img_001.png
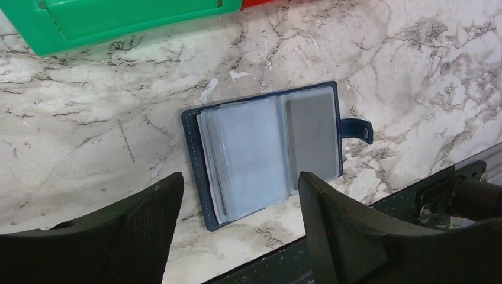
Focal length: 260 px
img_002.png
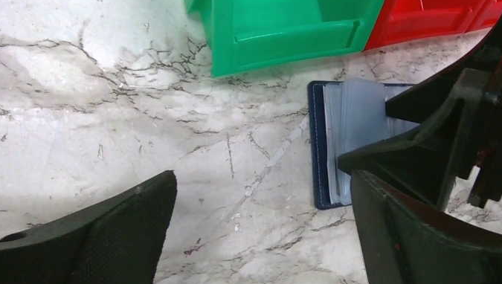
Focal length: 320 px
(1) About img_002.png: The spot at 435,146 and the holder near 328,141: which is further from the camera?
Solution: holder near 328,141
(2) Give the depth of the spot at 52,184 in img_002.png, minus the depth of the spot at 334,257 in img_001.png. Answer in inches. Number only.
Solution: 4.3
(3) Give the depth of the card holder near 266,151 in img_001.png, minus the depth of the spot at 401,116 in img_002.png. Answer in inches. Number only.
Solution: -1.9
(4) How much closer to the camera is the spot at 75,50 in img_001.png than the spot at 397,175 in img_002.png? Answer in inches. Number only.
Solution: 1.5
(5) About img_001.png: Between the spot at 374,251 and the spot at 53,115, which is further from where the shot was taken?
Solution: spot at 53,115
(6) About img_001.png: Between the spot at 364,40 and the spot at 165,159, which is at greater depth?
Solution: spot at 364,40
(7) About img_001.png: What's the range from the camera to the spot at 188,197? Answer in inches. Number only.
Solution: 8.2
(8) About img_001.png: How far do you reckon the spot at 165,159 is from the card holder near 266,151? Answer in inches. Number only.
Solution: 3.3
